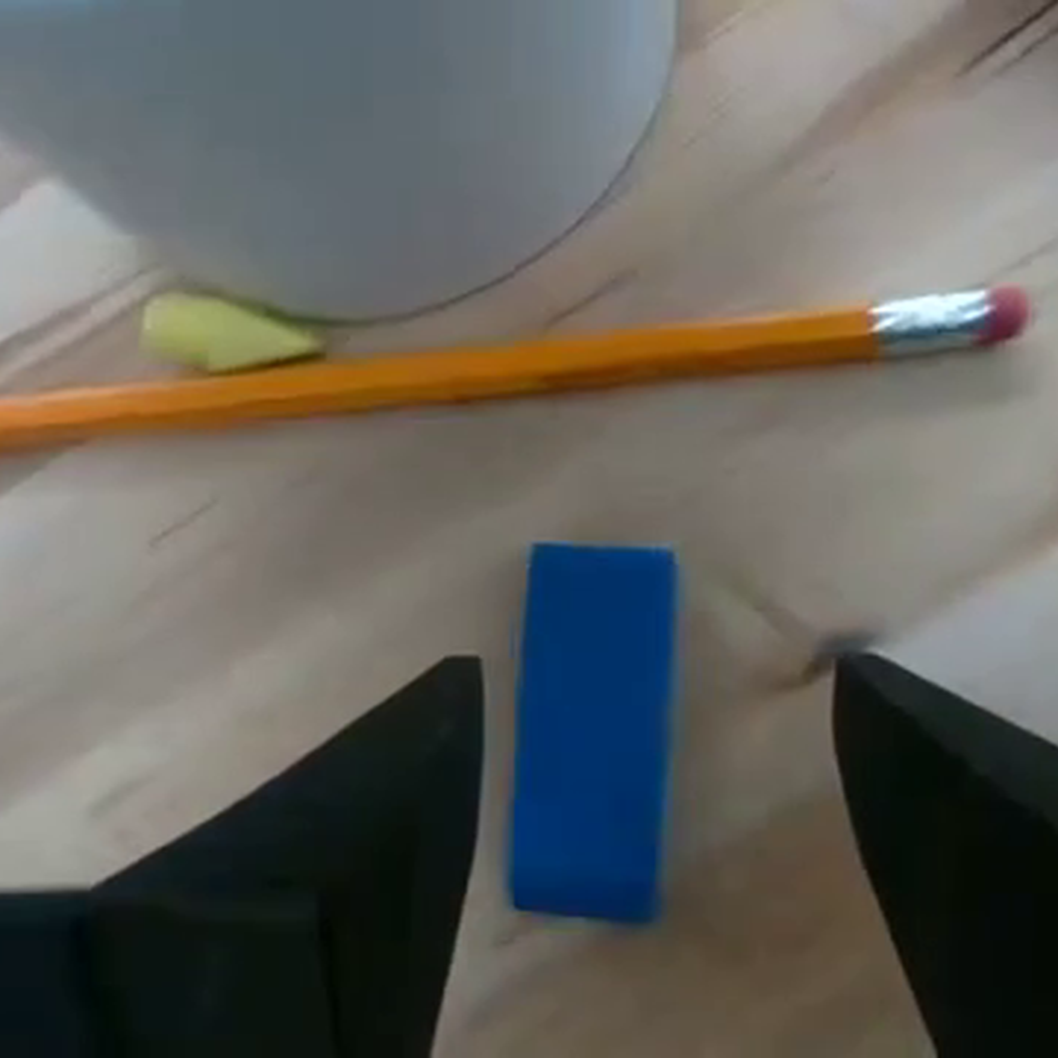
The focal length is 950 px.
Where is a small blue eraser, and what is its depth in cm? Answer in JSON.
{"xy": [598, 730], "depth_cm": 12.2}
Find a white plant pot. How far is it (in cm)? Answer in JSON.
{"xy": [271, 119], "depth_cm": 9.1}
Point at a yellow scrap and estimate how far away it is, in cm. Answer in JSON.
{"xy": [233, 333], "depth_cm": 14.0}
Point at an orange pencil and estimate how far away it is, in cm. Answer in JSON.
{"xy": [415, 371], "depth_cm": 13.5}
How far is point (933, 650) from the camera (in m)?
0.122
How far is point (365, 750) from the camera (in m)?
0.078
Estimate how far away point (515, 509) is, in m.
0.133
